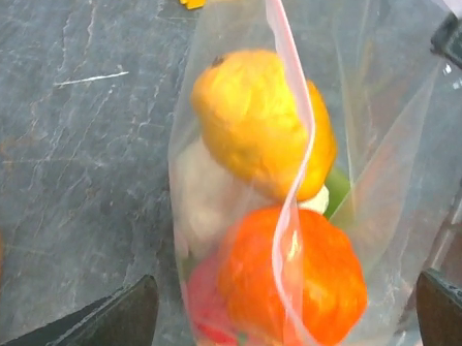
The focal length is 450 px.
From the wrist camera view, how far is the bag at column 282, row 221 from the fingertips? Something like 32 mm.
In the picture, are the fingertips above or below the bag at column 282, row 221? The fingertips appear below the bag at column 282, row 221 in the picture.
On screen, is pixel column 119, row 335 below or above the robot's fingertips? In the picture, pixel column 119, row 335 is below the robot's fingertips.
